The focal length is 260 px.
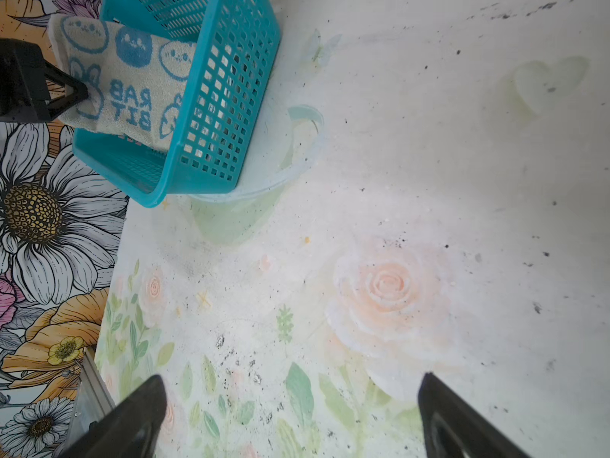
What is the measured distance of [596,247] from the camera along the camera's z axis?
0.15m

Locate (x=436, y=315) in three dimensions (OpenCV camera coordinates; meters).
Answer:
(0.093, 0.059, 0.186)

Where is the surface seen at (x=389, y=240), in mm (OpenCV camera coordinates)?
(68, 10, 212)

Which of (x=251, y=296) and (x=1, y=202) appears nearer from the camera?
(x=251, y=296)

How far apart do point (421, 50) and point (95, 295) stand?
27.95 inches

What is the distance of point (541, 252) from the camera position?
0.16 meters

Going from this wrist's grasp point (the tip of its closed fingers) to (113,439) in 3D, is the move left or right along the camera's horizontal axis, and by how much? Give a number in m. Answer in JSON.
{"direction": "left", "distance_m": 0.044}

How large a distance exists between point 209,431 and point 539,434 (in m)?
0.32

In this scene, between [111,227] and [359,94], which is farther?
[111,227]

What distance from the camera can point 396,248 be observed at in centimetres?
20.8

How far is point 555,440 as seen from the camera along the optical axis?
0.479ft

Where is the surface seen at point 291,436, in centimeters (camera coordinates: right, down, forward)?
(-1.4, 18.6, 23.6)

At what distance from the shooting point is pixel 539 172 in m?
0.17

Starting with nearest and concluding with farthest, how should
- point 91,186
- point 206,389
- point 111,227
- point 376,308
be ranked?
point 376,308
point 206,389
point 91,186
point 111,227

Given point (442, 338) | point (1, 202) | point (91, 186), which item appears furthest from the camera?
point (91, 186)

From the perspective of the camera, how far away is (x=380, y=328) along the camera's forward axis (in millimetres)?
206

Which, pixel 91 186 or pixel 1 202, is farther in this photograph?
pixel 91 186

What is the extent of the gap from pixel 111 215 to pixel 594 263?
0.70 m

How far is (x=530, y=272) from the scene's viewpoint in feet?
0.54

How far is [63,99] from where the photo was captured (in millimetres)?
305

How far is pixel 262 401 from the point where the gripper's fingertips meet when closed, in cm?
20.7

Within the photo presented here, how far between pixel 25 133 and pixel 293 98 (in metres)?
0.48

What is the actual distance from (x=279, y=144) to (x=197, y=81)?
10.4 centimetres

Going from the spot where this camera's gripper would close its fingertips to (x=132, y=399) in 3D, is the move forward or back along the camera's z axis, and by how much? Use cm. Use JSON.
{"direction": "back", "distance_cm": 1.8}

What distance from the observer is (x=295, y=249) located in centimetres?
26.2

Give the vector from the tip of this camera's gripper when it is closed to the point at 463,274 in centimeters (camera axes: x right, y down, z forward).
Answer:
(11.5, -2.5, 9.0)

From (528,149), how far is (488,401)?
0.15 metres
